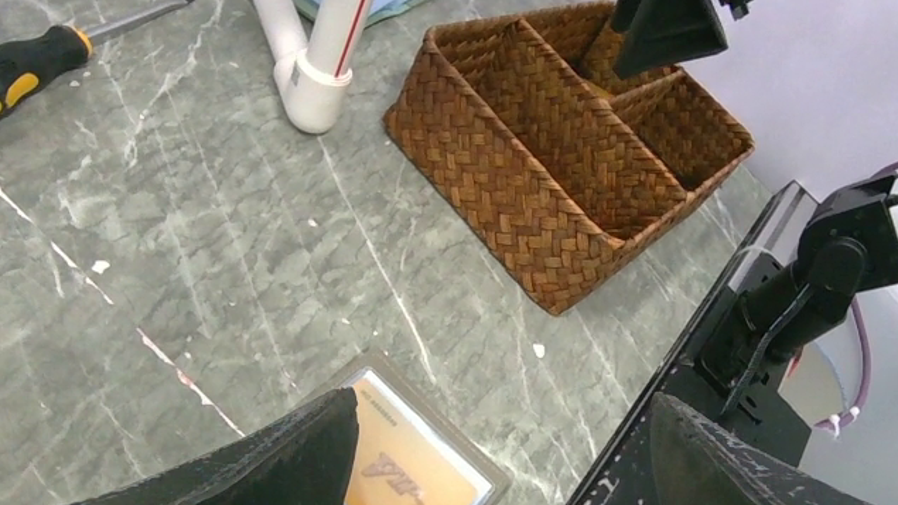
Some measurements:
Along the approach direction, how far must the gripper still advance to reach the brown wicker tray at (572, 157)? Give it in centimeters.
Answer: 32.6cm.
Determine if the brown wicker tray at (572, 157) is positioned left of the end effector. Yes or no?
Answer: No.
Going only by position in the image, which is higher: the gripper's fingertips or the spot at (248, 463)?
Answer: The gripper's fingertips.
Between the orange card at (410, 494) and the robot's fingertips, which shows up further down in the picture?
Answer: The orange card at (410, 494).
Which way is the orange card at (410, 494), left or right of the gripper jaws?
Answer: Left.
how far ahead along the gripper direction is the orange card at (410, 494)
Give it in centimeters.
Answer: 4.6cm.
